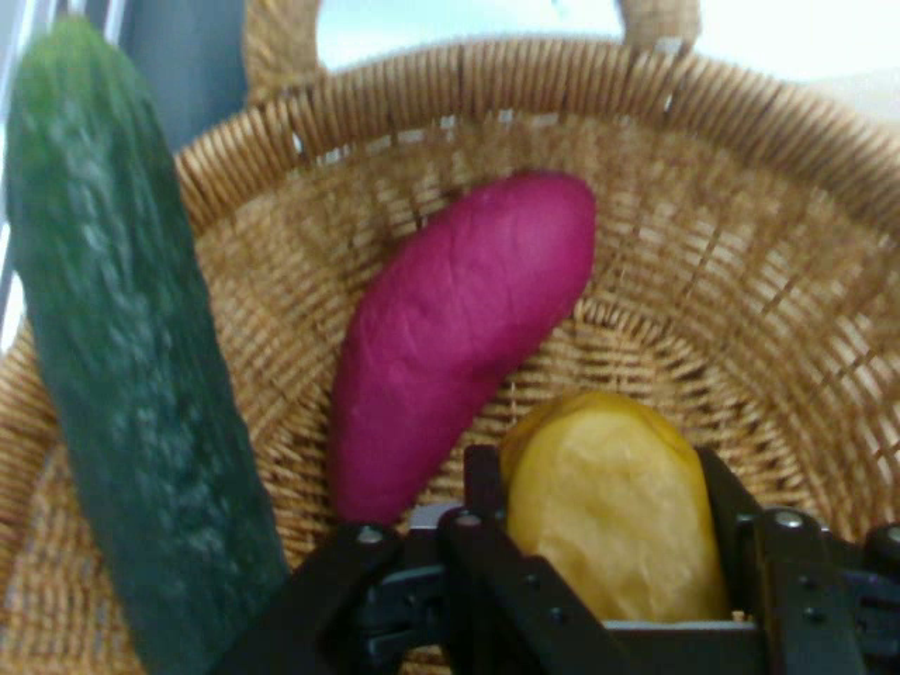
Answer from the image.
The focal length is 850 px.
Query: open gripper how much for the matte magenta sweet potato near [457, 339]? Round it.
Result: About 5 cm
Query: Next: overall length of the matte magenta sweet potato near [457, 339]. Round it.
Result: About 11 cm
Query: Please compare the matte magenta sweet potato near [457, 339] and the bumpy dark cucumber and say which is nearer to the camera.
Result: The bumpy dark cucumber
